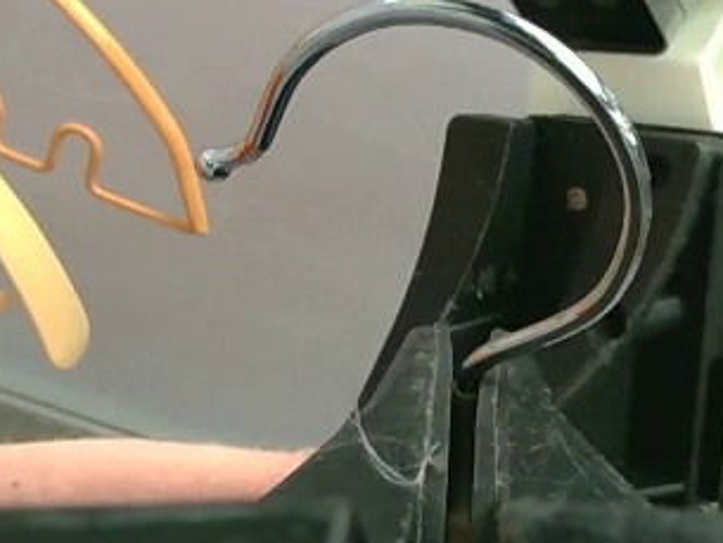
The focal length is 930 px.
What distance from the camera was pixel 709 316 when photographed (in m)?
0.194

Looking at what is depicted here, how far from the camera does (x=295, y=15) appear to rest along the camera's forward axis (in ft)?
2.080

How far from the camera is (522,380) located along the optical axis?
0.117 metres

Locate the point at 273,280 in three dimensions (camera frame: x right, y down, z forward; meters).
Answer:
(-0.069, 0.007, 0.768)

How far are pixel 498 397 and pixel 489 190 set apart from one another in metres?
0.115

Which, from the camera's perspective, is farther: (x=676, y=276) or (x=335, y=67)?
(x=335, y=67)

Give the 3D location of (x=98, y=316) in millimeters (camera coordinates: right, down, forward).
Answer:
(-219, 37, 818)

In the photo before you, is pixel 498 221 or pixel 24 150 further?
pixel 24 150

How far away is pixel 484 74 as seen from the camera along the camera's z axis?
0.636 metres

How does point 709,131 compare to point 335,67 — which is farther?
point 335,67

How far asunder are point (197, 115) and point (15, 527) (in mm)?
673

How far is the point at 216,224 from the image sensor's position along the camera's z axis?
74.4cm

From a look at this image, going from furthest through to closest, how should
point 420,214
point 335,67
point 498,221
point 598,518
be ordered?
1. point 420,214
2. point 335,67
3. point 498,221
4. point 598,518

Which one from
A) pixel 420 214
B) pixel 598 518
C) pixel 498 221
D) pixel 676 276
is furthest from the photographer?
pixel 420 214

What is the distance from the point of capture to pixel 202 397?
33.59 inches

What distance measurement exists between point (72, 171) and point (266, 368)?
229 mm

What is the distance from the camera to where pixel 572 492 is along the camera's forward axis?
0.082 m

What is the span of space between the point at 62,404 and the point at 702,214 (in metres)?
0.780

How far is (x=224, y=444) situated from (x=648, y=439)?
0.715 metres

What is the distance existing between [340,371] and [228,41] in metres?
0.300

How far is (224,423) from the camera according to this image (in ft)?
2.850

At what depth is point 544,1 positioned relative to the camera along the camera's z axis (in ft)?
0.719

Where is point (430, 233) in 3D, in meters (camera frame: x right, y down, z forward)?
(0.017, -0.009, 0.230)
